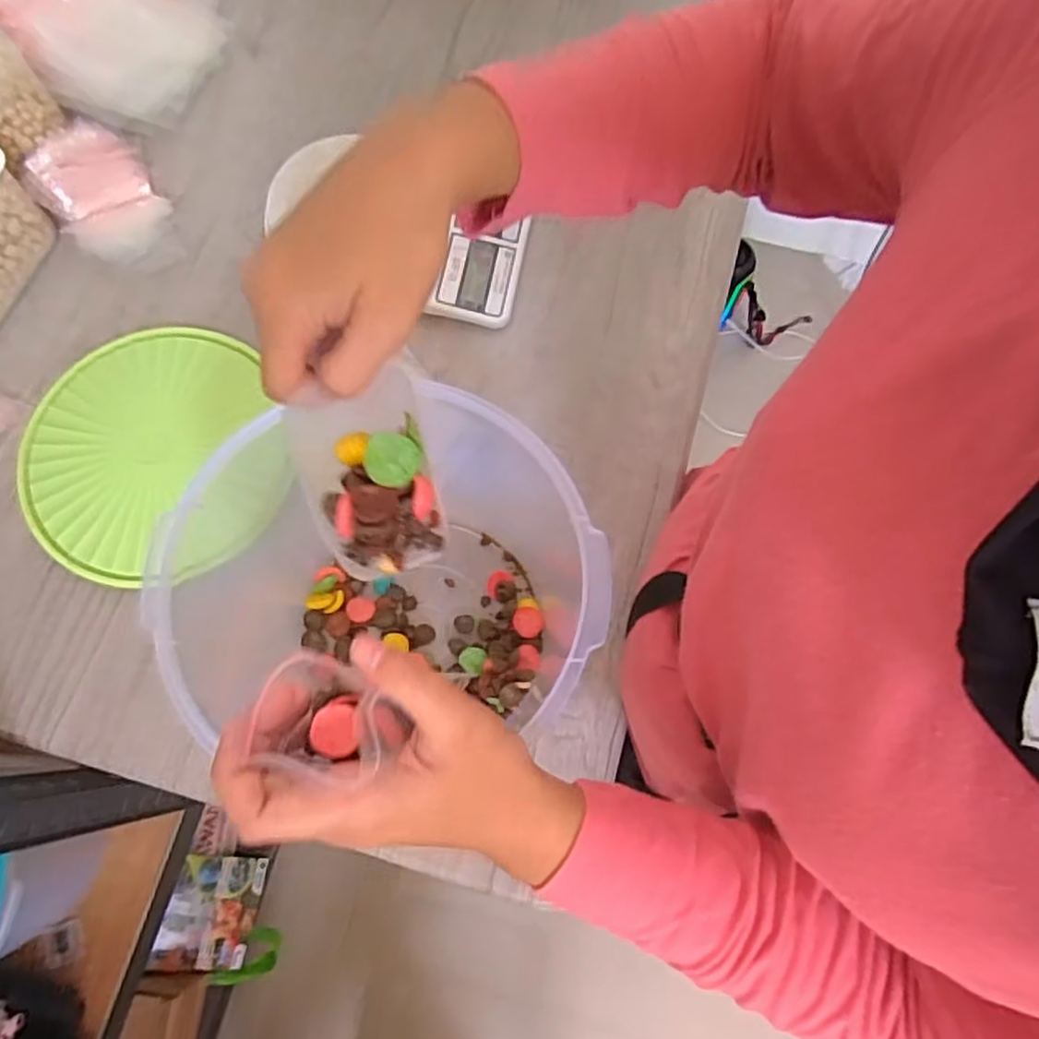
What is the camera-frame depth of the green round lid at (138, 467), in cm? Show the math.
Edges: (220, 332), (54, 561)
True size parallel to the image plane ≈ 21.5 cm
Size in pixels = √((220 − 54)² + (561 − 332)²) = 283 px
Focal length ≈ 700 px
Distance from the camera = focal length × true size ÷ size in pixels = 700 × 21.5 ÷ 283 = 53.2 cm
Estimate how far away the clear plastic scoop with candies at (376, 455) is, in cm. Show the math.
Edges: (384, 365), (428, 561)
True size parallel to the image plane ≈ 8.1 cm
Size in pixels = √((428 − 384)² + (561 − 365)²) = 201 px
Distance from the camera = focal length × true size ÷ size in pixels = 700 × 8.1 ÷ 201 = 28.2 cm
